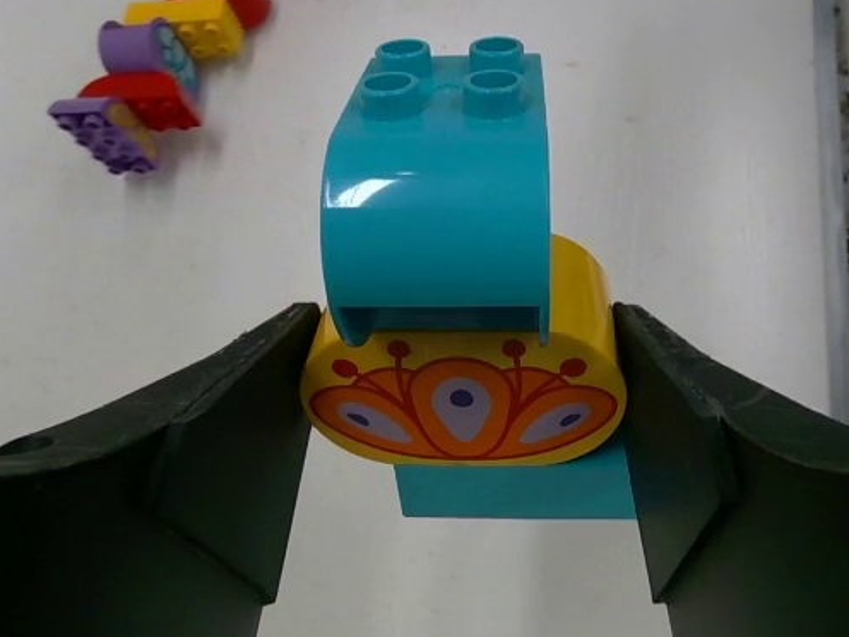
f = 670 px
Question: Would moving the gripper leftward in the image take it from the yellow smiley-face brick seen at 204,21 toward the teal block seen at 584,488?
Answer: no

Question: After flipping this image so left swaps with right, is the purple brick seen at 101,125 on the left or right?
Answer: right

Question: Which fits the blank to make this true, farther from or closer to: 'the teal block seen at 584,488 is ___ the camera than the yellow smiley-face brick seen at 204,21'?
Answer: closer to

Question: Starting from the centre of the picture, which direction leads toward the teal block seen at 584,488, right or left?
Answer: right

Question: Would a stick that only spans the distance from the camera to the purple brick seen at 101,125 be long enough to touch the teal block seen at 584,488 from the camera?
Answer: yes

